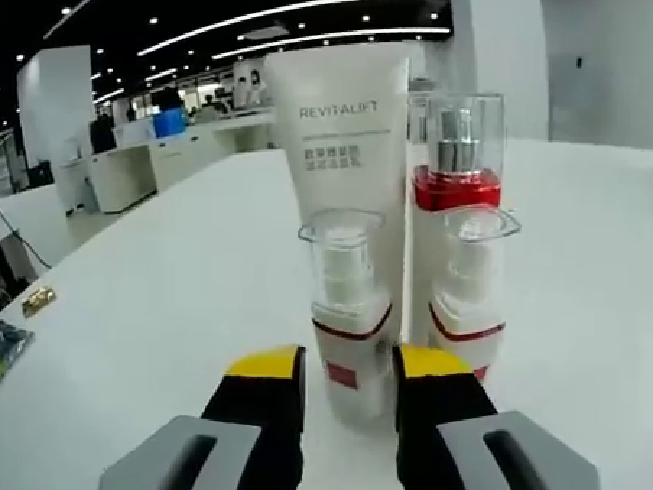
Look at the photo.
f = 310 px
**Question:** Estimate the camera's range to the red-banded pump bottle at x=455, y=169. Round it.
**Answer:** 0.11 m

**Question:** In the actual world, the tall white tube at x=338, y=148 is how far from the red-banded pump bottle at x=455, y=169? Round it.
**Answer:** 0.05 m

**Question:** how about pixel x=159, y=310, is it farther than 0.5 m from the camera
Return a boolean.
**Answer:** false

**Question:** Which is nearest the camera out of pixel x=292, y=203 and pixel x=499, y=192?
**Answer:** pixel x=499, y=192

**Question:** If you stretched a string from pixel x=572, y=86 straight to pixel x=292, y=203, how long would it be? Round it.
**Answer:** 3.25 m

**Question:** how far away is pixel x=155, y=162 from the camera in this shot
Round it.
**Answer:** 2.53 m

**Question:** How far does pixel x=367, y=473 lie from the point of view of this shot? Round it.
**Answer:** 0.12 m

